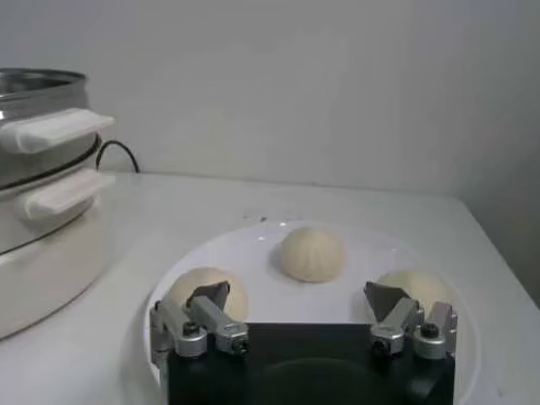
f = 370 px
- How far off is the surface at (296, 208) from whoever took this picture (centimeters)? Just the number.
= 59.6
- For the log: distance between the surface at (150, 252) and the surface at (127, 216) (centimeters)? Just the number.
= 12.1
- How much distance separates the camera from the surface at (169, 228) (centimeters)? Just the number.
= 54.4
